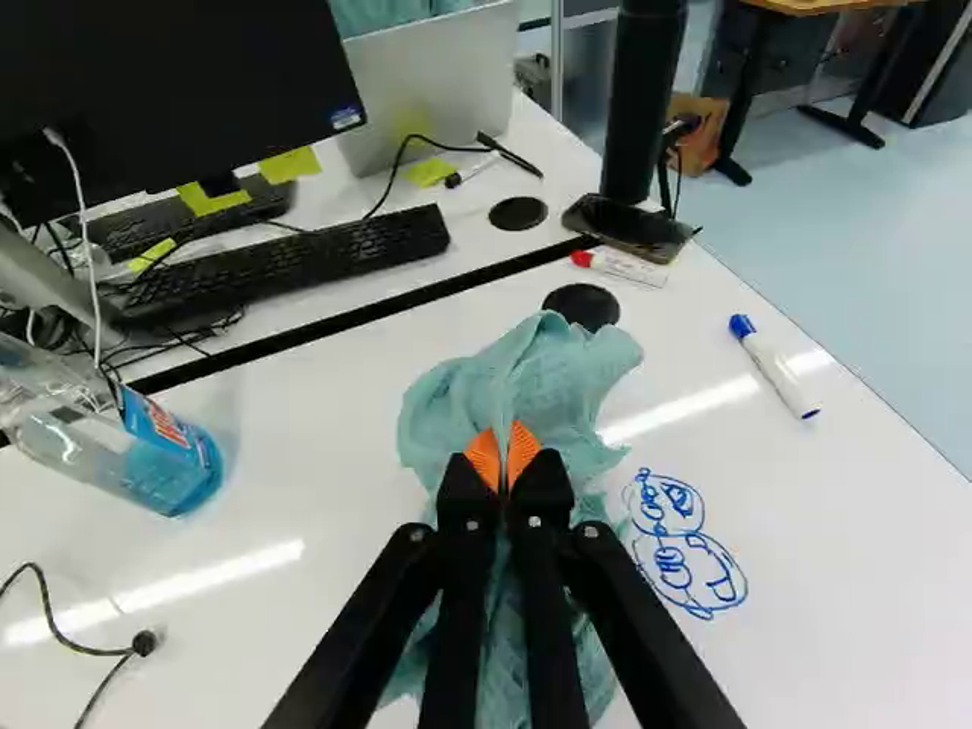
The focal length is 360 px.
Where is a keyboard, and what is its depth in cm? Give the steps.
Position in the image: (170, 295)
Edges: (124, 305), (444, 225)
Apparent span = sqrt((444 - 124)^2 + (305 - 225)^2) = 330 px
Physical span: about 42.8 cm
Depth = focal length * physical span / apparent span = 360 * 42.8 / 330 = 46.7 cm
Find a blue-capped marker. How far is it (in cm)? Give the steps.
Position in the image: (767, 360)
Edges: (734, 315), (810, 417)
Apparent span = sqrt((810 - 734)^2 + (417 - 315)^2) = 127 px
Physical span: about 12.1 cm
Depth = focal length * physical span / apparent span = 360 * 12.1 / 127 = 34.3 cm
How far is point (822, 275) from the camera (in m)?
1.45
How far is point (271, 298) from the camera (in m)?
0.49
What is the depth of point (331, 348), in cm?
43.2
